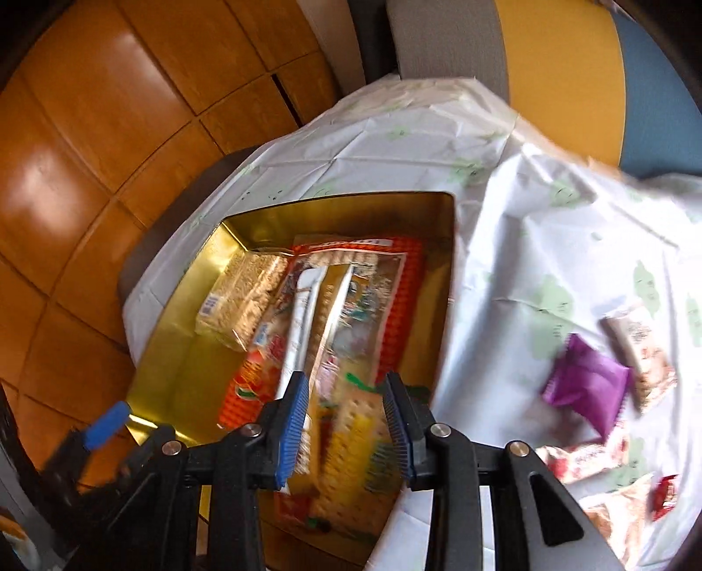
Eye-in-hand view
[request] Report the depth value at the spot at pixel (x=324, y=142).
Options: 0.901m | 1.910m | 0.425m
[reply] 0.425m
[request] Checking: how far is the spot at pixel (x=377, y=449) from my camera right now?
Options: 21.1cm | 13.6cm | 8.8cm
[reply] 13.6cm
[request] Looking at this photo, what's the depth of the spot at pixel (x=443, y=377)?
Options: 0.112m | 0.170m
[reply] 0.170m
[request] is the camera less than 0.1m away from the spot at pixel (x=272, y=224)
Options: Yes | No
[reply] No
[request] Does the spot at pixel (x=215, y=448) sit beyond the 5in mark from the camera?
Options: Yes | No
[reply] No
